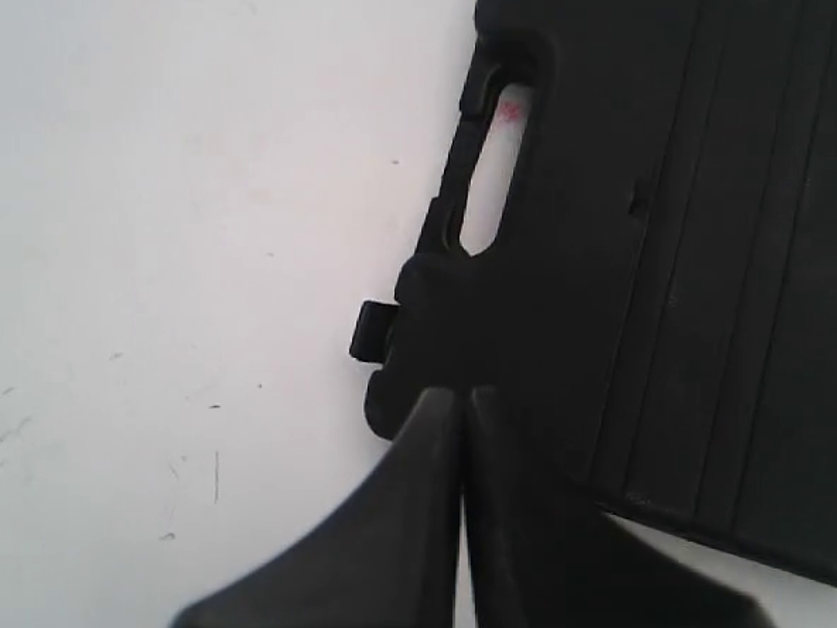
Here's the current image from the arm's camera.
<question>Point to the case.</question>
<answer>(707,229)</answer>
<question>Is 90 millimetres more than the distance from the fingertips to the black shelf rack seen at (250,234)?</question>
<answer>I can't find the black shelf rack in this picture.</answer>
